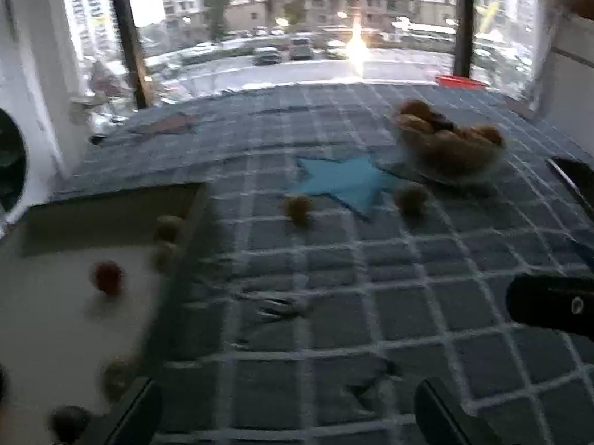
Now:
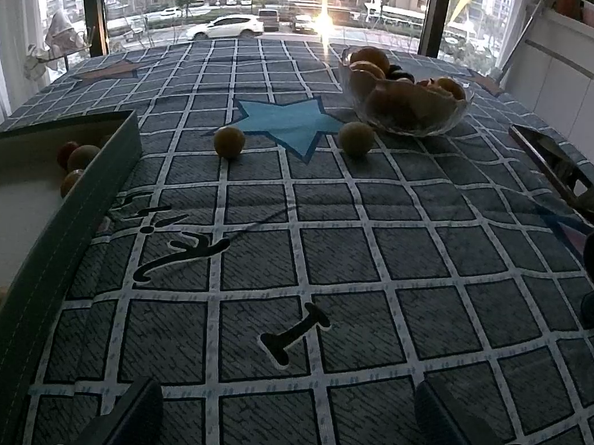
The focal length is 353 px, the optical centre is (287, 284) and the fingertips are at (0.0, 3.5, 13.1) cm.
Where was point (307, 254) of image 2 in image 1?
[377, 313]
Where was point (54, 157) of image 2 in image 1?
[131, 222]
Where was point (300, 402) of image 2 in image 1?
[379, 439]
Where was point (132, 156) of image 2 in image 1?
[208, 222]
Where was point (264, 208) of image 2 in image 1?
[336, 271]
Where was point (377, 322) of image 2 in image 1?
[438, 370]
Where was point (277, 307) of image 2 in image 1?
[355, 362]
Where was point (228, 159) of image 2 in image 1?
[298, 224]
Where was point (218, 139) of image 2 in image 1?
[289, 207]
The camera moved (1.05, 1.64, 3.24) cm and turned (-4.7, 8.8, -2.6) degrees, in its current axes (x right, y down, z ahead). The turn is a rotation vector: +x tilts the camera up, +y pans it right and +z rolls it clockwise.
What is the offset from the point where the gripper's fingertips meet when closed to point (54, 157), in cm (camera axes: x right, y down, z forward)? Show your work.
In image 1: (131, 222)
Lens distortion: too large to triangulate
Depth: about 21.3 cm
Right of the camera: about -17.8 cm
Down from the camera: about -9.7 cm
From the fingertips = (right, down, depth) - fingertips = (-17.8, -9.7, 21.3) - (0.0, 3.5, 13.1) = (-17.8, -13.2, 8.2) cm
If I closed now, would that point be between the fingertips? no
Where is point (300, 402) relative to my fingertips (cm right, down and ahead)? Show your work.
In image 1: (379, 439)
Lens distortion: too large to triangulate
Depth: about 12.1 cm
Right of the camera: about 0.5 cm
Down from the camera: about 4.2 cm
From the fingertips = (right, down, depth) - fingertips = (0.5, 4.2, 12.1) - (0.0, 3.5, 13.1) = (0.5, 0.7, -1.0) cm
If I closed now, would that point be between the fingertips? yes
